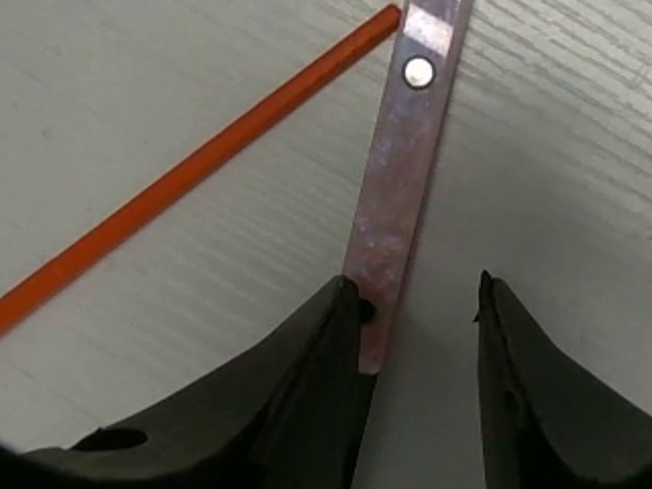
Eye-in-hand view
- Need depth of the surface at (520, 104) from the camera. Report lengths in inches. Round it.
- 6 inches
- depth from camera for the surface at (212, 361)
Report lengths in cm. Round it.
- 17 centimetres
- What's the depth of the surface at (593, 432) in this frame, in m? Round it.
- 0.08 metres
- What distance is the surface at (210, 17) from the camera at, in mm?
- 159 millimetres
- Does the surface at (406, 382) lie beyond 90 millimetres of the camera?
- yes
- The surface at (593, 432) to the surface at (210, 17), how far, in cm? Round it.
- 12 centimetres
